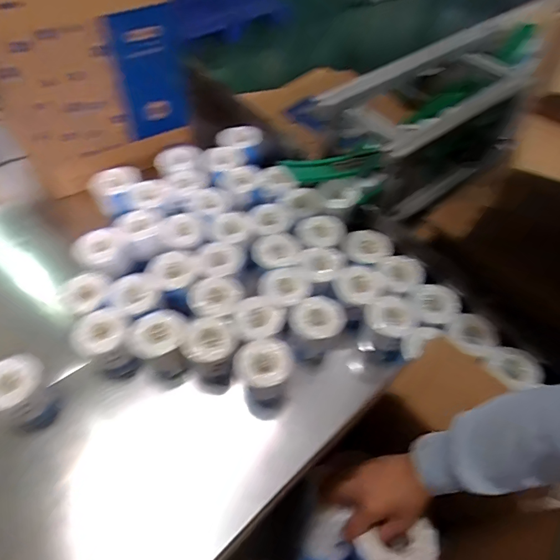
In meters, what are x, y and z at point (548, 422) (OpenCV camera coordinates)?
(0.246, 0.131, 0.386)

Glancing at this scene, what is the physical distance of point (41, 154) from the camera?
1.061 meters

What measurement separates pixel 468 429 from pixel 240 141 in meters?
0.987

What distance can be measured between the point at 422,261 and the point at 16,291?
1681 millimetres

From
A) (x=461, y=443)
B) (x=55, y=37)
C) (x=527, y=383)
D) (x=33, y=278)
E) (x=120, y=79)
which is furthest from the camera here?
(x=33, y=278)

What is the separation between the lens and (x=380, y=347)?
924 millimetres

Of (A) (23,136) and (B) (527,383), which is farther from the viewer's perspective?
(A) (23,136)

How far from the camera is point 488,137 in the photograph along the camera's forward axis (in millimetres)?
1228

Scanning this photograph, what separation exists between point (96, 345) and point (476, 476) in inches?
25.57

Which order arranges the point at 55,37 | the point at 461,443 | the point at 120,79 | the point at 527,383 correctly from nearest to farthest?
the point at 461,443, the point at 527,383, the point at 55,37, the point at 120,79

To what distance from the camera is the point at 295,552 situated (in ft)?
1.804

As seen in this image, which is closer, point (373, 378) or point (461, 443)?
point (461, 443)

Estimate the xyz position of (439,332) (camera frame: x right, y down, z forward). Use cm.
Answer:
(31.8, 10.6, 84.1)

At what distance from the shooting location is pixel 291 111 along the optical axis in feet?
5.030

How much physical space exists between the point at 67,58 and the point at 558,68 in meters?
1.037

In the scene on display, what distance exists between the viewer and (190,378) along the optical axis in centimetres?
90.3

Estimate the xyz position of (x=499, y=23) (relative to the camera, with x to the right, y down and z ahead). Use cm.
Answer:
(71.0, -83.0, 136.0)

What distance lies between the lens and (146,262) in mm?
947

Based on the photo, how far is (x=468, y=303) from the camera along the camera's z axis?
87.1cm

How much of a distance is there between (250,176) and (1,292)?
1368 millimetres

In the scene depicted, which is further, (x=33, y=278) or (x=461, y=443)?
(x=33, y=278)

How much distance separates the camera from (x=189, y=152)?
112.2cm
